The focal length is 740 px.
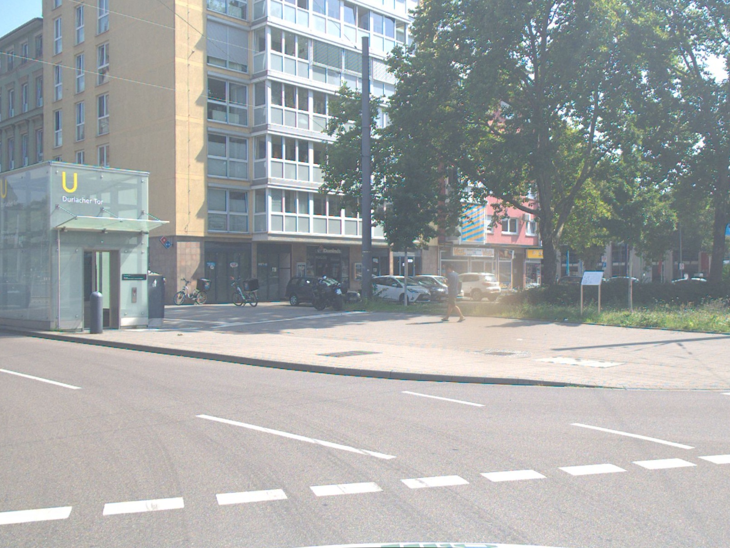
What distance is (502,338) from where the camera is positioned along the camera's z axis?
663 inches

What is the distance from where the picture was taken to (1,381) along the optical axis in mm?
10512

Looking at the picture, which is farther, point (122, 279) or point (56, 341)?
point (122, 279)

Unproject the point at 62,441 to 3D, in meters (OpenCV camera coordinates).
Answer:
(-2.66, 1.41, 6.64)

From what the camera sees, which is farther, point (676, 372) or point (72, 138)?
point (72, 138)

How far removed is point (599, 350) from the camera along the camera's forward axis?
1447 cm

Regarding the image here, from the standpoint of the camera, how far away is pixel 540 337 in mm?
17114

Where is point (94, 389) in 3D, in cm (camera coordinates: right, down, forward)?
(-356, 145, 991)

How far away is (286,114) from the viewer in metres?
39.9

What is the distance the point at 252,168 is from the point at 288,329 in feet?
69.6

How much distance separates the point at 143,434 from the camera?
6.89 meters

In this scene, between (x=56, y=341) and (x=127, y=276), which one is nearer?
(x=56, y=341)

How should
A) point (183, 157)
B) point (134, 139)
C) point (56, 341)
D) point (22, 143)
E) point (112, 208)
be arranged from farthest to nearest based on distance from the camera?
1. point (22, 143)
2. point (134, 139)
3. point (183, 157)
4. point (112, 208)
5. point (56, 341)

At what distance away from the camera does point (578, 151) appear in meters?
40.6

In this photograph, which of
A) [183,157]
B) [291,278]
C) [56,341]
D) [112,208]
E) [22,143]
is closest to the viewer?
[56,341]

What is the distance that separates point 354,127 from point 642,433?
29.1 m

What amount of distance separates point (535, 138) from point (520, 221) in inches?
1052

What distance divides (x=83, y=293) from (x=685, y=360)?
15120mm

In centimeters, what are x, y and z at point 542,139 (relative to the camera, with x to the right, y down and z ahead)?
(845, -610, 3469)

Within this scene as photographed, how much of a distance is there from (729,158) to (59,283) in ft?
97.8

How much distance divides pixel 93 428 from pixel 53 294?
13451mm

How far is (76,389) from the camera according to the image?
9779 millimetres

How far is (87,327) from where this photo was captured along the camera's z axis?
2070 cm
